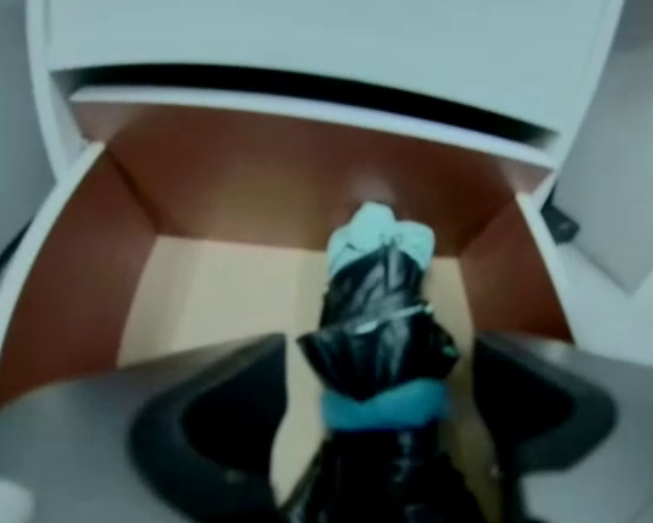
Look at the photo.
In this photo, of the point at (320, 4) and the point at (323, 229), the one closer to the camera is the point at (320, 4).
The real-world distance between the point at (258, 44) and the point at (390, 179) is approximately 9.9 centimeters.
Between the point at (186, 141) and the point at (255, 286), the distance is 11.5 centimeters.
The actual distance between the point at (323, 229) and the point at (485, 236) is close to 12.8 centimeters.
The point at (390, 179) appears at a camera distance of 14.6 centimeters.
